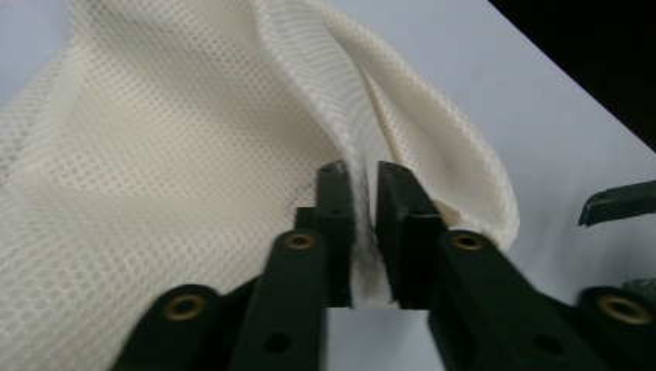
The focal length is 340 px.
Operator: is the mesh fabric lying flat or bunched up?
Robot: It's bunched up, with folds in it.
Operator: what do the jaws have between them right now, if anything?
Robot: They have a whitish fabric edge or strip between them.
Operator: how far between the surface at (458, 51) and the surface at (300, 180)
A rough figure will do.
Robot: 21 centimeters
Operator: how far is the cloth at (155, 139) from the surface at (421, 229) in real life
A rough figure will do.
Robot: 15 centimeters
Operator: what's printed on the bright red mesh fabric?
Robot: The mesh is off-white, not red, and no print is visible.
